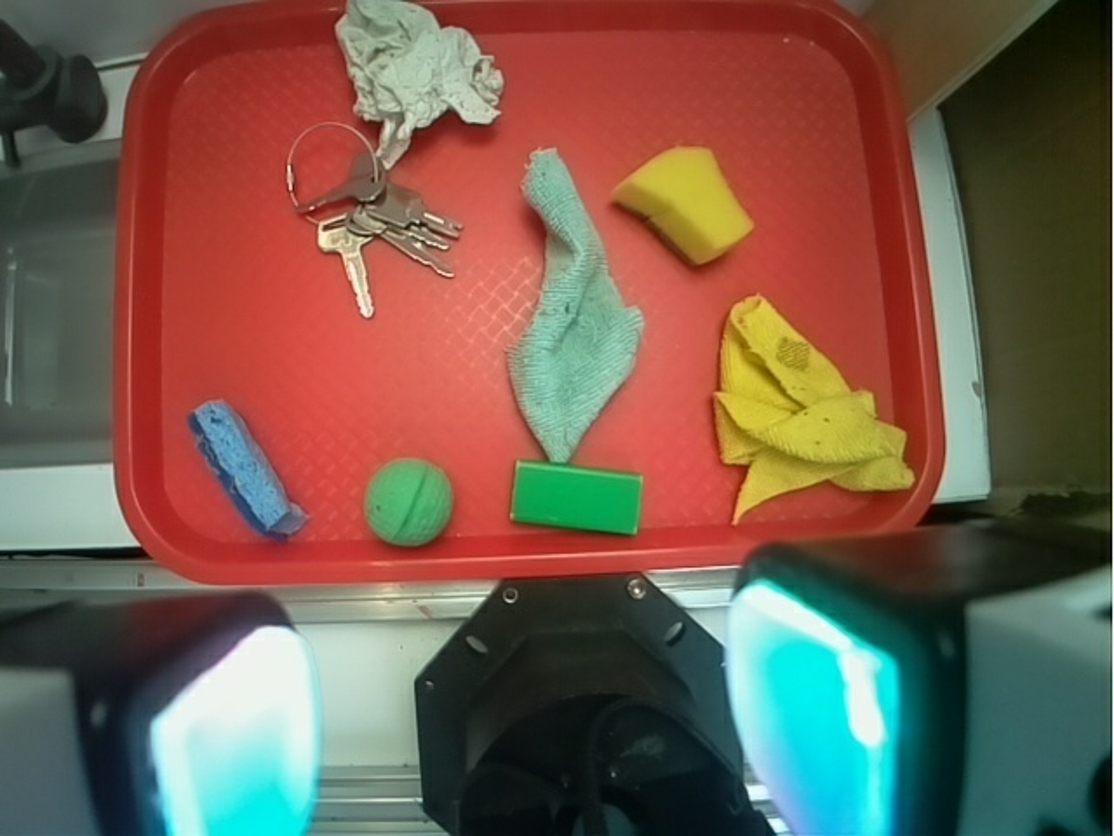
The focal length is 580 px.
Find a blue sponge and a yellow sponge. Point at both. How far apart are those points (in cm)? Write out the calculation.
Blue sponge: at (244, 467), depth ≈ 25.8 cm
Yellow sponge: at (684, 204), depth ≈ 26.4 cm
Offset across the image ≈ 23.6 cm
Depth offset = 26.4 − 25.8 = 0.6 cm
Straight-line distance = √(offset across the image² + depth offset²) = √(23.6² + 0.6²) = 23.6 cm
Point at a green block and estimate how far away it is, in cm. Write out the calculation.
Pixel: (577, 497)
Edges: (512, 490), (641, 506)
Span in the image = √((641 − 512)² + (506 − 490)²) = 130 px
Real span ≈ 6.0 cm
Distance from the camera = focal length × real span ÷ span in the image = 580 × 6.0 ÷ 130 = 26.8 cm
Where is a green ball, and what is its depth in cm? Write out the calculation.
Pixel: (409, 502)
Edges: (364, 502), (453, 502)
Span in the image = 453 − 364 = 89 px
Real span ≈ 3.9 cm
Distance from the camera = focal length × real span ÷ span in the image = 580 × 3.9 ÷ 89 = 25.4 cm
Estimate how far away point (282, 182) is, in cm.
28.8
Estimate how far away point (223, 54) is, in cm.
29.2
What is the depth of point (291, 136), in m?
0.290
